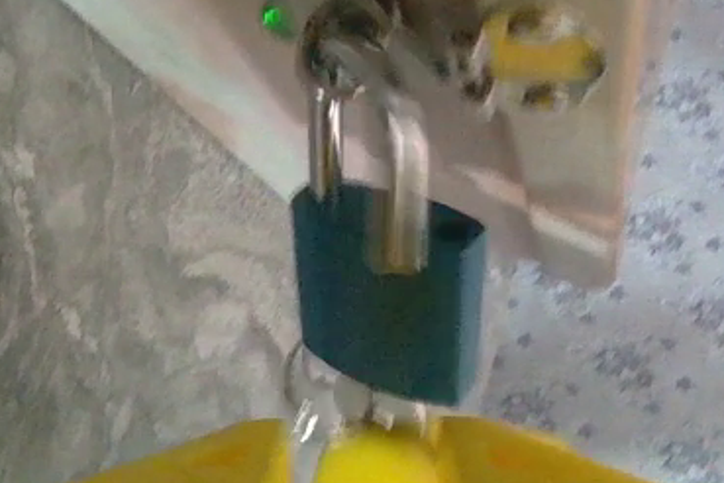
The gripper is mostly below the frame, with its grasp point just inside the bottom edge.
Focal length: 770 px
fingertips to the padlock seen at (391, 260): 2.5 cm
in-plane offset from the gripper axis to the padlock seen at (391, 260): right: 0.3 cm, then up: 2.3 cm
